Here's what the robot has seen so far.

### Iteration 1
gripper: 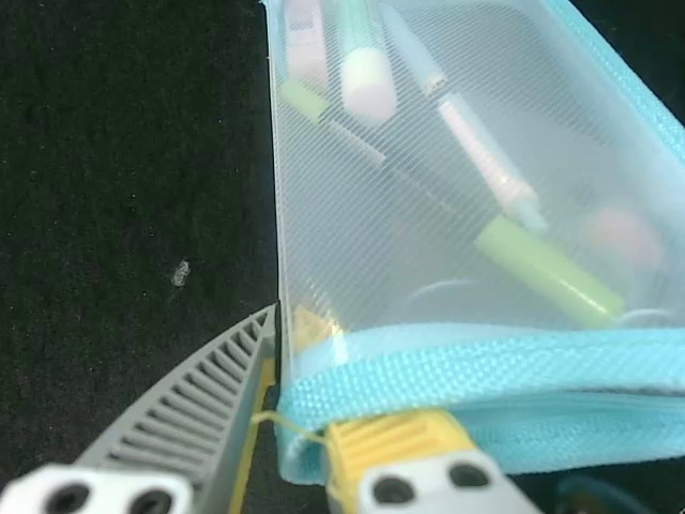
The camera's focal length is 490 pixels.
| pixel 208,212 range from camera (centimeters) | 24.4 |

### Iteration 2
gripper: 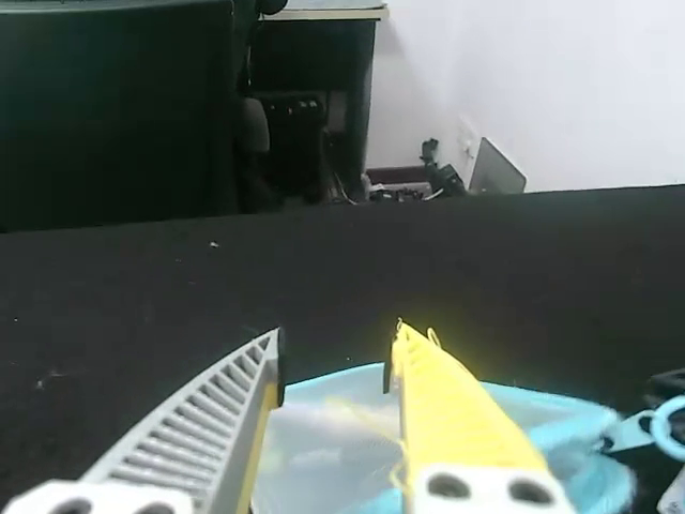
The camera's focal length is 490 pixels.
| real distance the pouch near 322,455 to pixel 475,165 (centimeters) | 137.3 |
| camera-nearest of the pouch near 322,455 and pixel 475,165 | pouch near 322,455 |
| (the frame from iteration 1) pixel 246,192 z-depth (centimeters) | 24.4 |
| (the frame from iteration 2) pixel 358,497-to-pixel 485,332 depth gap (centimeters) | 10.8 |
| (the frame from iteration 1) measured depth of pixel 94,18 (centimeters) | 24.4 |
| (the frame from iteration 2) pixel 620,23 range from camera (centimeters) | 93.2 |
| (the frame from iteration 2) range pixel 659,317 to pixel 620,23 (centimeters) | 76.0 |
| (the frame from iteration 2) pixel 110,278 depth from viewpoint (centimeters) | 46.0 |
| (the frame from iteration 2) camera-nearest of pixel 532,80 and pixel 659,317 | pixel 659,317 |
